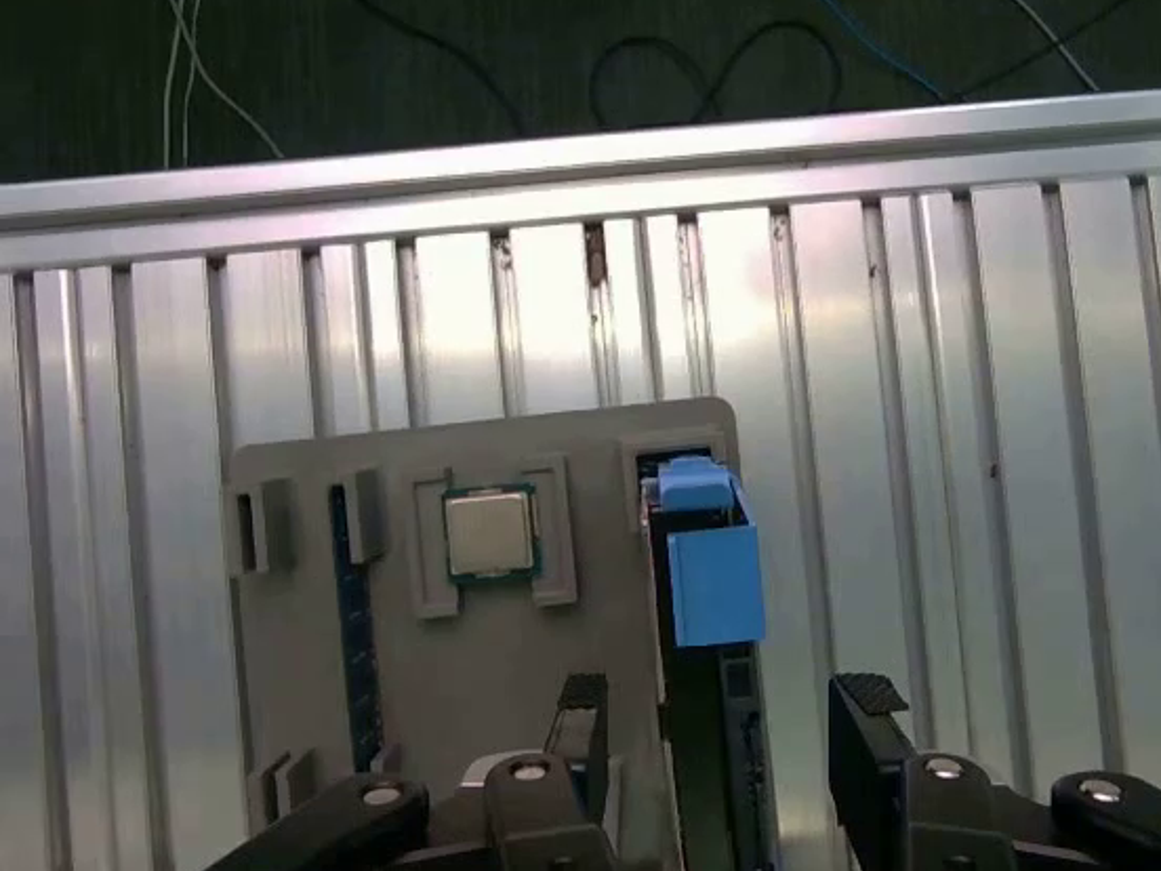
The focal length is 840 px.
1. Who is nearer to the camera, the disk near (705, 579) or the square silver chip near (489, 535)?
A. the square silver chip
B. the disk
B.
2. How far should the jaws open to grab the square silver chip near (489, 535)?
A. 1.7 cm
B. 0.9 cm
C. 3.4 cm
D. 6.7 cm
C.
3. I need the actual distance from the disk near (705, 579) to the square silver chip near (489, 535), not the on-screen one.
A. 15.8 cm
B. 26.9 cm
A.
